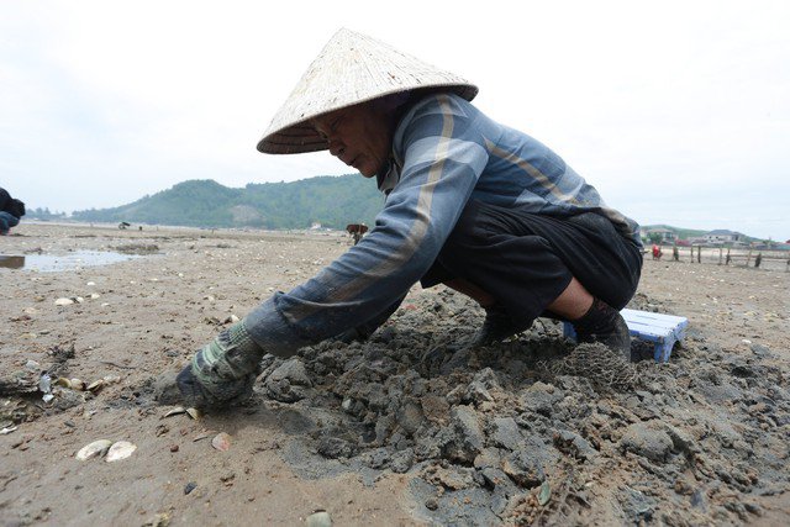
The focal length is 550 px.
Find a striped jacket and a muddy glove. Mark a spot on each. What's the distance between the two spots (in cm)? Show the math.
Striped jacket: at (426, 216), depth ≈ 89.7 cm
Muddy glove: at (222, 370), depth ≈ 95.6 cm
Difference in the image plane ≈ 44.0 cm
Depth difference = 95.6 - 89.7 = 5.9 cm
Total distance = √(difference in the image plane² + depth difference²) = √(44.0² + 5.9²) = 44.4 cm
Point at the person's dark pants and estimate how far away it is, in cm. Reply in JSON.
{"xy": [537, 257], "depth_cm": 108.6}
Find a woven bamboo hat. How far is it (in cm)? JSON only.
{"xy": [349, 88], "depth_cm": 102.6}
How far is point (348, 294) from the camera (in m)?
0.91
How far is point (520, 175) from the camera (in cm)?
113.5
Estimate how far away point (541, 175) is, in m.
1.16
